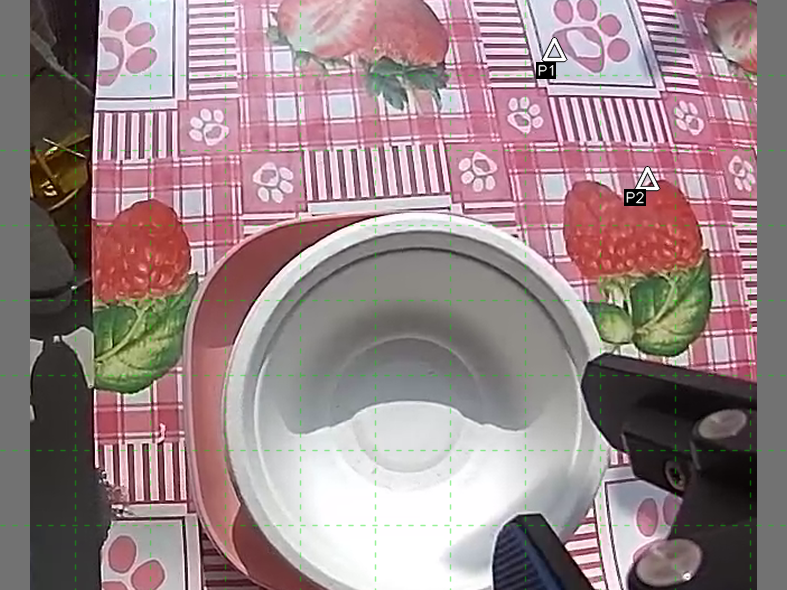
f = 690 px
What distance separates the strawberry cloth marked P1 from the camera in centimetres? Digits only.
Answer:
33.4
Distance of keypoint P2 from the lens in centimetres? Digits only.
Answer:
32.3
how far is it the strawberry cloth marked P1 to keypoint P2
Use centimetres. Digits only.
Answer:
8.0
